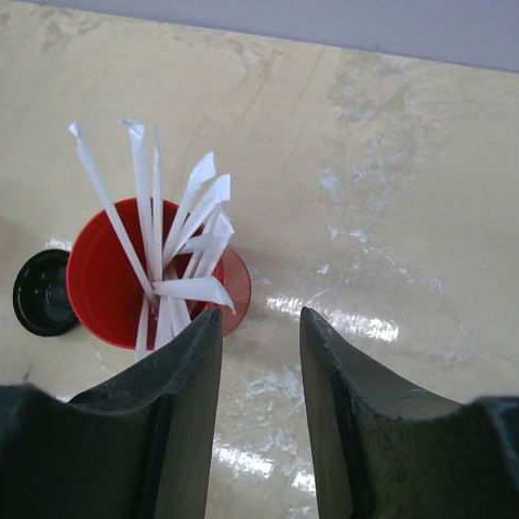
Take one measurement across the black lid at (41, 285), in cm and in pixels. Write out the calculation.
Real span ≈ 8.5 cm
Endpoints: (37, 254), (49, 335)
Span in the image = √((49 - 37)² + (335 - 254)²) = 82 px
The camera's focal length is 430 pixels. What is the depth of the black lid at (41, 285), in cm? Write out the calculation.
Distance from the camera = focal length × real span / span in the image = 430 × 8.5 / 82 = 44.6 cm
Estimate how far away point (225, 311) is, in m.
0.382
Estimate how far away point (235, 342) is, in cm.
42.2
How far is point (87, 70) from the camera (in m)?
0.484
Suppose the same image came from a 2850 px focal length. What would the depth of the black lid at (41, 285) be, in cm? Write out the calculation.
Distance from the camera = focal length × real span / span in the image = 2850 × 8.5 / 82 = 295.4 cm
